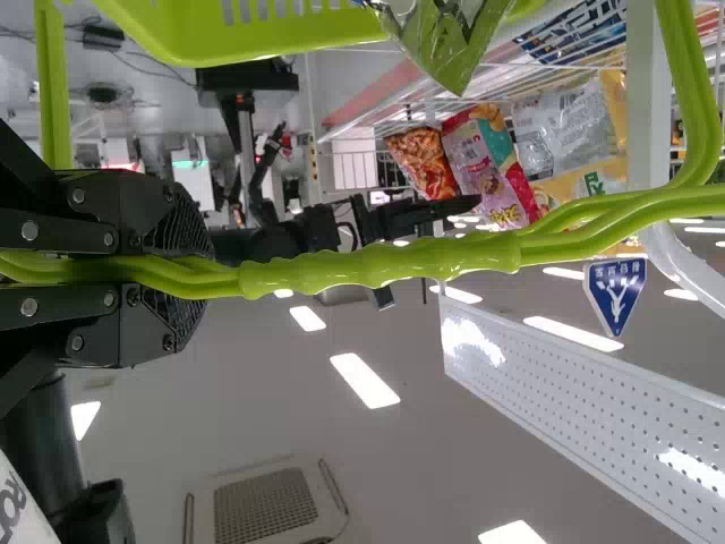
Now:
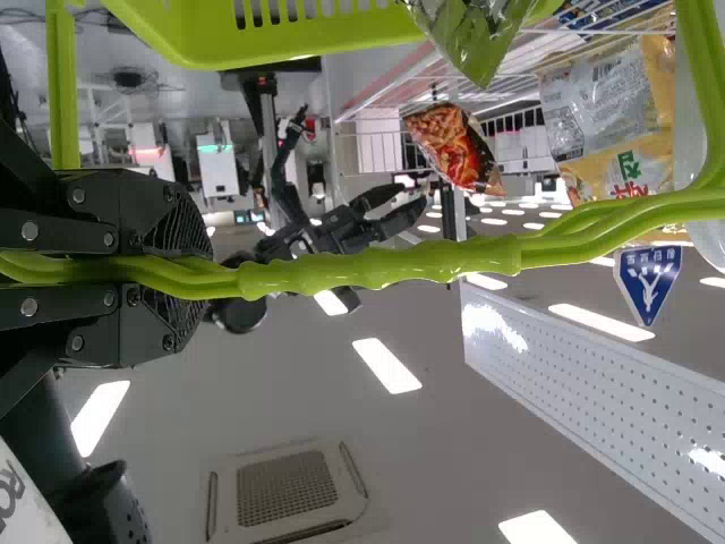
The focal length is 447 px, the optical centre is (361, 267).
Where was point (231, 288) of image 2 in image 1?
moved
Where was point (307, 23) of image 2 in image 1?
moved
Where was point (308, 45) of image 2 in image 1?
moved
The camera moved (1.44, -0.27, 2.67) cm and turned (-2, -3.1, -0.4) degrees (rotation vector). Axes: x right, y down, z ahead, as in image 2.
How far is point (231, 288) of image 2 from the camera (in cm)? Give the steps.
In image 1: it moved, so can't triangulate
Depth by eye: about 14.3 cm
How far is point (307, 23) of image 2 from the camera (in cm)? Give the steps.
In image 1: it moved, so can't triangulate
Depth by eye: about 31.3 cm
